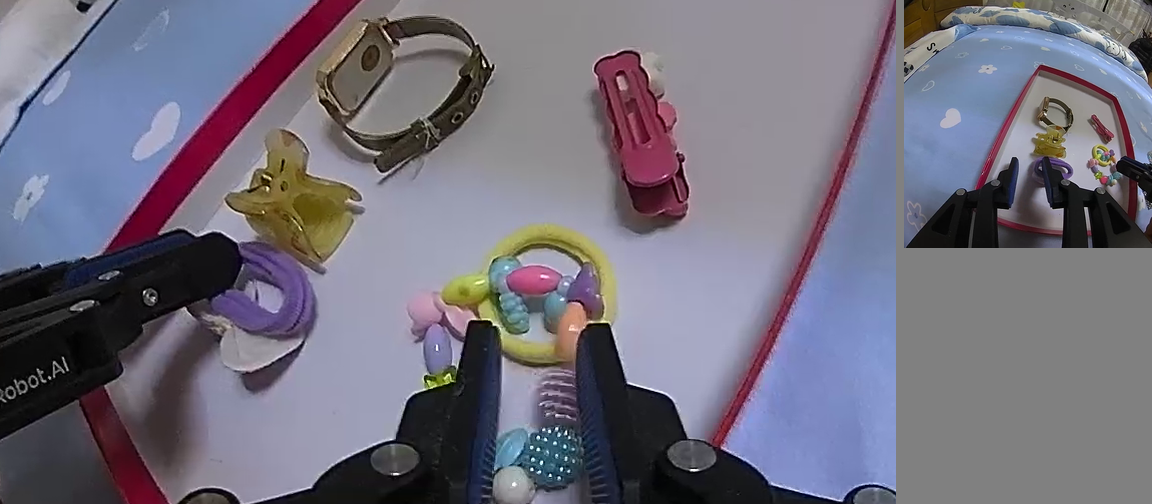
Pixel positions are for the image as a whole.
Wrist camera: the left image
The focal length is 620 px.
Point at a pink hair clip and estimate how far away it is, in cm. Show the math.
Pixel: (644, 135)
Endpoints: (610, 144), (673, 130)
Apparent size = sqrt((673 - 610)**2 + (144 - 130)**2) = 65 px
Actual size ~ 1.8 cm
Distance = focal length * actual size / apparent size = 620 * 1.8 / 65 = 17.2 cm
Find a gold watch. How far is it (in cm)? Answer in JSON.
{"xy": [402, 84], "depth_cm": 23.2}
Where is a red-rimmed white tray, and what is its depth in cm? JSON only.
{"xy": [780, 161], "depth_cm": 15.6}
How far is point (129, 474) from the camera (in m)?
0.141
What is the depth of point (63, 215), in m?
0.285
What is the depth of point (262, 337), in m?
0.169
